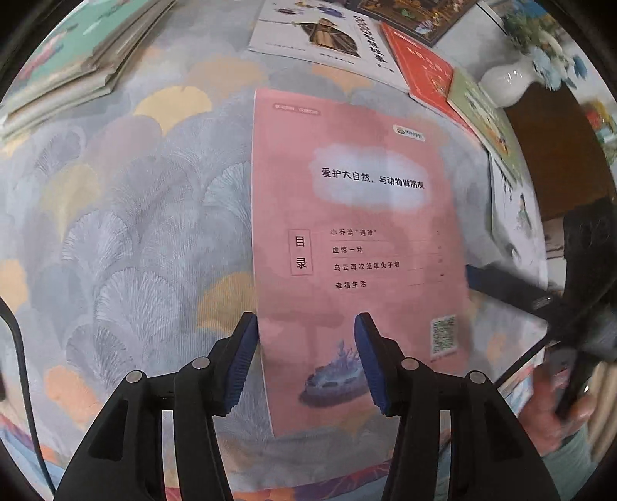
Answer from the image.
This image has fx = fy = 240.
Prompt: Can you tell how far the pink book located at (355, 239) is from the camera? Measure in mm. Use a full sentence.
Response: Looking through the camera, the pink book located at (355, 239) is about 139 mm away.

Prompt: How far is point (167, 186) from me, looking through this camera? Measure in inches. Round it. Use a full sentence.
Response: The depth of point (167, 186) is 4 in.

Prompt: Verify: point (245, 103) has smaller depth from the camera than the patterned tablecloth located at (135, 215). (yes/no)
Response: no

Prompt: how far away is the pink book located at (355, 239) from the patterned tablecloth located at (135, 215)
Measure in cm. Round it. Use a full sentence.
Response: The 3D distance between the patterned tablecloth located at (135, 215) and the pink book located at (355, 239) comes to 13 cm.

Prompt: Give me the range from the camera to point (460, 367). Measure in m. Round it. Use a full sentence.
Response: The distance from the camera to point (460, 367) is 0.16 m.

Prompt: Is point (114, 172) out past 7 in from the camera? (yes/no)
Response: no

